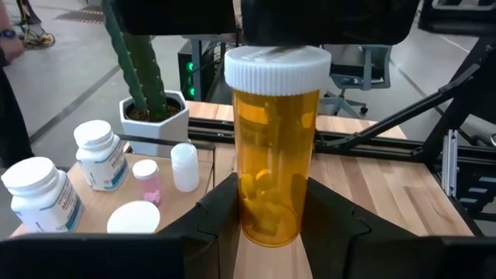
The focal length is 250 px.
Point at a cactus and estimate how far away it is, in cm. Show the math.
Location: (133, 47)
Edge pixels: (119, 65), (153, 52)
Apparent size = √((153 - 119)² + (65 - 52)²) = 36 px
Real size ≈ 6.6 cm
Distance from the camera = focal length · real size / apparent size = 250 · 6.6 / 36 = 45.8 cm
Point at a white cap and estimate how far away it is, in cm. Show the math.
Location: (267, 70)
Edge pixels: (224, 70), (328, 71)
Apparent size = √((328 - 224)² + (71 - 70)²) = 104 px
Real size ≈ 2.9 cm
Distance from the camera = focal length · real size / apparent size = 250 · 2.9 / 104 = 7.0 cm
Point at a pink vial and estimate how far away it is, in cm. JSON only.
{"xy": [145, 167], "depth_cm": 29.1}
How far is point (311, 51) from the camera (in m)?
0.07
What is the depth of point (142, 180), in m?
0.29
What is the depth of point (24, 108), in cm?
212.9
